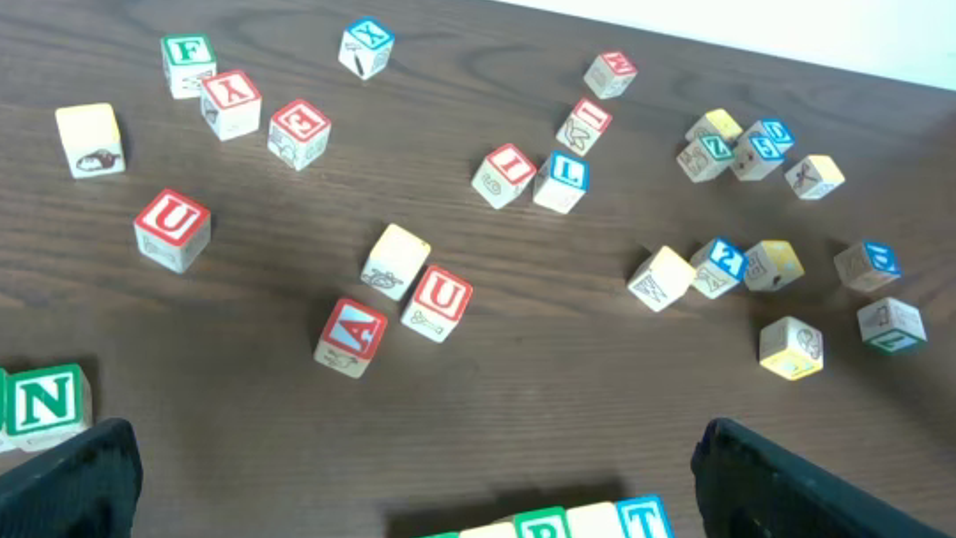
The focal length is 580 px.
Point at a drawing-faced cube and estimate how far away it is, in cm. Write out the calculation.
Location: (367, 38)
Opposite edges: (349, 70), (381, 25)
Apparent size = √((381 − 349)² + (70 − 25)²) = 55 px
True size ≈ 4.3 cm
Distance from the camera = focal length × true size ÷ apparent size = 580 × 4.3 ÷ 55 = 45.3 cm
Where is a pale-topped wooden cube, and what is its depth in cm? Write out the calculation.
Location: (399, 255)
Opposite edges: (379, 289), (411, 233)
Apparent size = √((411 − 379)² + (289 − 233)²) = 64 px
True size ≈ 4.0 cm
Distance from the camera = focal length × true size ÷ apparent size = 580 × 4.0 ÷ 64 = 36.2 cm
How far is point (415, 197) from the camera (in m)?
0.418
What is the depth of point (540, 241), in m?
0.431
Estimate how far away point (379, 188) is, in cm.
41.3
